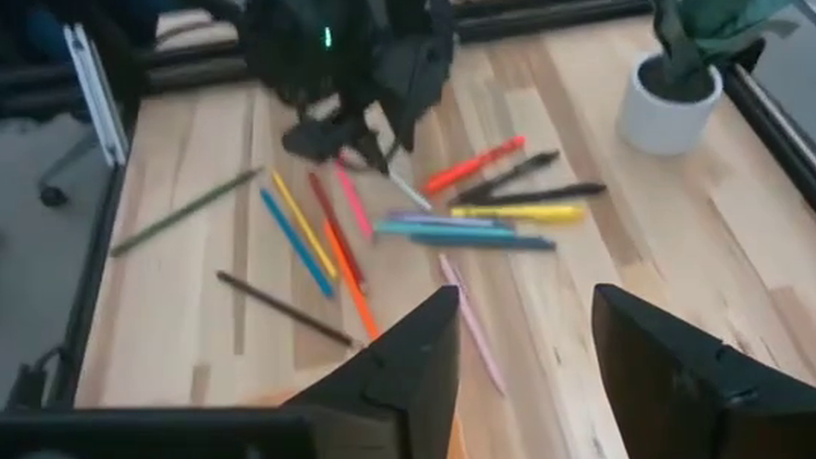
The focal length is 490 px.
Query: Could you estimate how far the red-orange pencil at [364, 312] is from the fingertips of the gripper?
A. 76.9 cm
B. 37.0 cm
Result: B.
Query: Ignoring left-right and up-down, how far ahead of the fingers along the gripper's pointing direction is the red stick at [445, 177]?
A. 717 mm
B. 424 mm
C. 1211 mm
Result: B.
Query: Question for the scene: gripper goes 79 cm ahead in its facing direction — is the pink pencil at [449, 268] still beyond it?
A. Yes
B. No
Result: B.
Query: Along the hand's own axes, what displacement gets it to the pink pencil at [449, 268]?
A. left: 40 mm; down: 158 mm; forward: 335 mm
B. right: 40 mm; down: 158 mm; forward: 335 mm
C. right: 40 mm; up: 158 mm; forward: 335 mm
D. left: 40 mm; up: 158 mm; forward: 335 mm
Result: A.
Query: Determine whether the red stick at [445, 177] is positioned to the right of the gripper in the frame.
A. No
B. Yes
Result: A.
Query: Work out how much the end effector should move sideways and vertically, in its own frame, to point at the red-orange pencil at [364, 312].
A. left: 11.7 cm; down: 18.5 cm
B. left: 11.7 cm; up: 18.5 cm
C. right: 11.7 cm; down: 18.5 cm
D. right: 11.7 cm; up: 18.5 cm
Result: A.
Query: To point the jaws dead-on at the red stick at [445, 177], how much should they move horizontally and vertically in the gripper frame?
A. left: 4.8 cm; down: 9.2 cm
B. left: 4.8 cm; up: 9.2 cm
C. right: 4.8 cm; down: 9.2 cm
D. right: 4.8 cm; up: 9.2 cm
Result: A.
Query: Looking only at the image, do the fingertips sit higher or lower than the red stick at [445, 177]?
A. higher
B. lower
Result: B.
